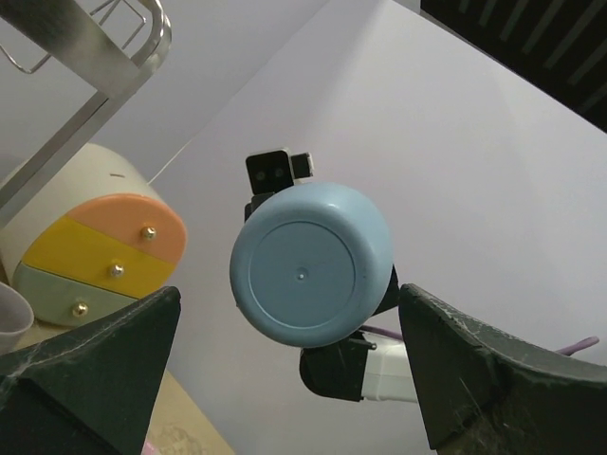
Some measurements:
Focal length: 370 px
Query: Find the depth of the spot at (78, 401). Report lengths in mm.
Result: 82
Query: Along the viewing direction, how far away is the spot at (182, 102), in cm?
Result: 78.5
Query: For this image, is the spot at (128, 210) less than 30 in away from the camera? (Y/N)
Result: Y
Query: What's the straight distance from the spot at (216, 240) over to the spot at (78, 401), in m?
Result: 0.743
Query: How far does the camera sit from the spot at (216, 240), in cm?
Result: 80.9
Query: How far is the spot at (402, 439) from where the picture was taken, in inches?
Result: 26.0
